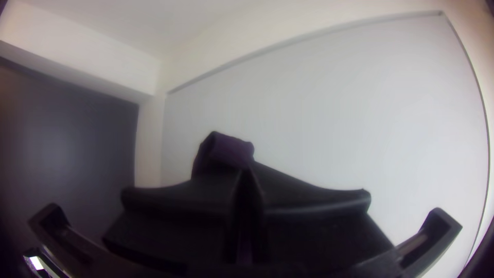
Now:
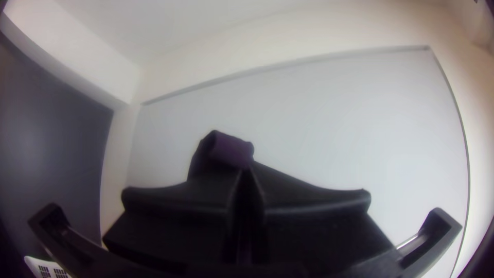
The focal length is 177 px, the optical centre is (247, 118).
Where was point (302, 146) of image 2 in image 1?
[330, 117]
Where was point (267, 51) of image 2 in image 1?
[284, 26]
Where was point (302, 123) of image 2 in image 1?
[328, 94]
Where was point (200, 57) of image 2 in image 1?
[219, 41]
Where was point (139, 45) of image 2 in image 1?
[155, 38]
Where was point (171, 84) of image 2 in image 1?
[193, 70]
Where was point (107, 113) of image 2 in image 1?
[132, 107]
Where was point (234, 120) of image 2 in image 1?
[262, 97]
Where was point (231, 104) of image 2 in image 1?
[256, 82]
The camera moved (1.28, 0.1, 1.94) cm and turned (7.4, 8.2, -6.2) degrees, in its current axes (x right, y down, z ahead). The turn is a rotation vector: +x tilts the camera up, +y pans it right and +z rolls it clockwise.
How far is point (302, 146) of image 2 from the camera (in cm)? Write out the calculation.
In image 1: (330, 117)
Lens distortion: too large to triangulate
Depth by eye ≈ 59.4 cm
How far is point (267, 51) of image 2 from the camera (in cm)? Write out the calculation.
In image 1: (284, 26)
Lens distortion: too large to triangulate
Depth by eye ≈ 82.1 cm
